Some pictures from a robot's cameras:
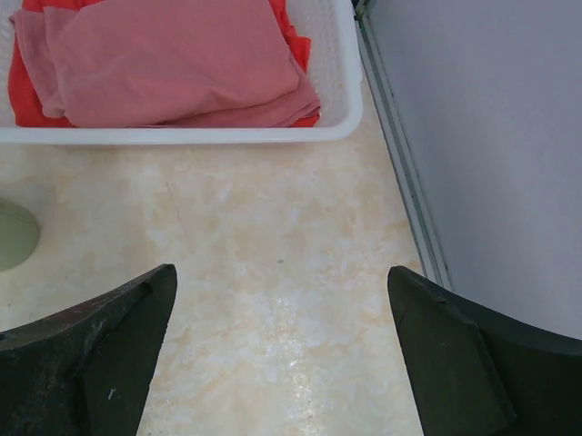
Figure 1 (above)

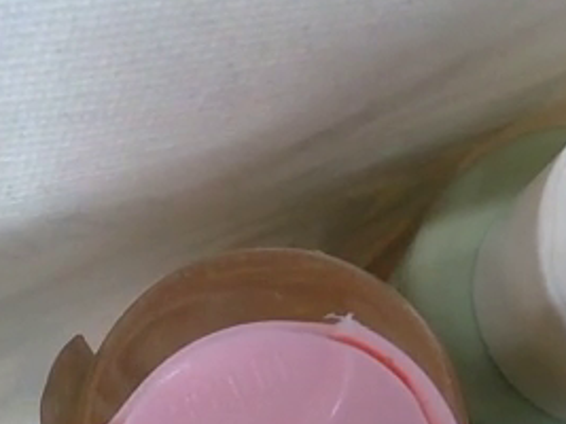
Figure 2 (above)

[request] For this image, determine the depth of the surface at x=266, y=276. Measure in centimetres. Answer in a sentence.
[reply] I'd estimate 9.6 centimetres.
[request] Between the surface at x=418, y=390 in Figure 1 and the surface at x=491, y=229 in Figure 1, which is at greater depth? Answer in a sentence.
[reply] It would be the surface at x=491, y=229 in Figure 1.
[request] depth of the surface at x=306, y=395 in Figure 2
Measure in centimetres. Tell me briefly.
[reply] Approximately 7.9 centimetres.
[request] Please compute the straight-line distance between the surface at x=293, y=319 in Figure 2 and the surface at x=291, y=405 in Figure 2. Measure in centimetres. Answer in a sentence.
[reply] It's about 1.3 centimetres.
